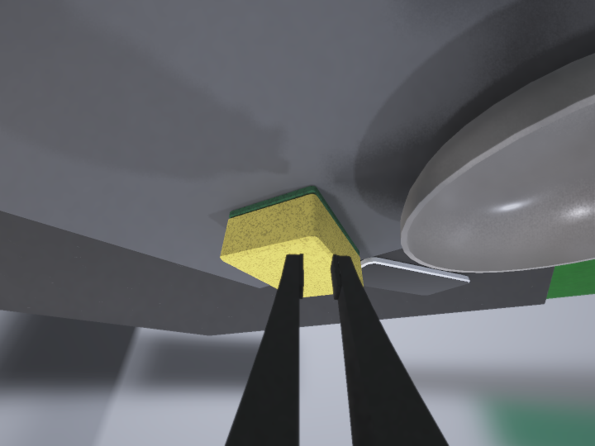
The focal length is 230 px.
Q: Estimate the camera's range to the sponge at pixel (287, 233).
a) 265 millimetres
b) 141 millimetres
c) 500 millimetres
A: b
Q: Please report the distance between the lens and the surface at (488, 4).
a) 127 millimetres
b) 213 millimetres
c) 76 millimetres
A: c
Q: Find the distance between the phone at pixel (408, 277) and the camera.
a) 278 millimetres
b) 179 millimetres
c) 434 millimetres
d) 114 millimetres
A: a
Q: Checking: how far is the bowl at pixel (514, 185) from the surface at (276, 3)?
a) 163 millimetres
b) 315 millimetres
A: a
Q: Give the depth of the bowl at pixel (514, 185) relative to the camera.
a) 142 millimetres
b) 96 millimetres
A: a
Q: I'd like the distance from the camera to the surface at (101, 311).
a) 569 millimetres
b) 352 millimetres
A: a
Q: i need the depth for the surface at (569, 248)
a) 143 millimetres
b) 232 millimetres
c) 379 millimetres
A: a
